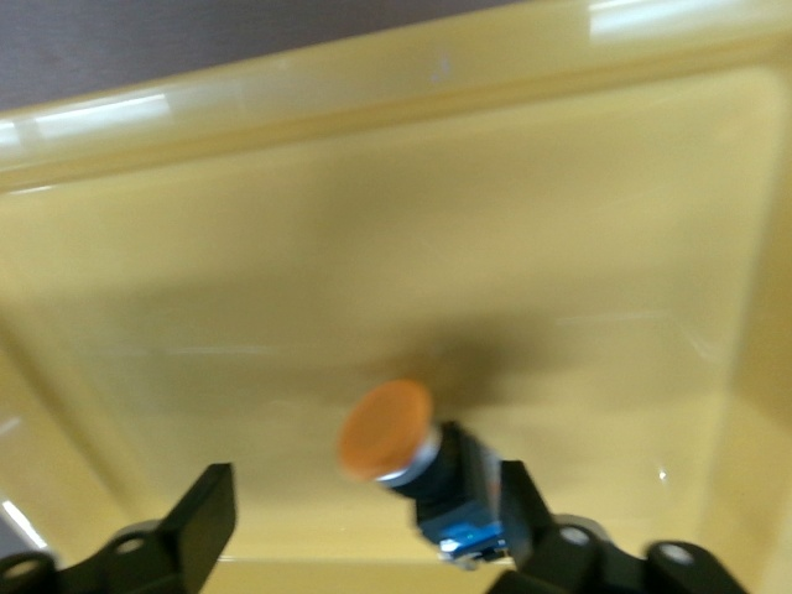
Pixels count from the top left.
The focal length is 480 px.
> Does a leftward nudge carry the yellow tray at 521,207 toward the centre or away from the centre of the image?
toward the centre
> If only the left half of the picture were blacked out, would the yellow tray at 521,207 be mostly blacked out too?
no
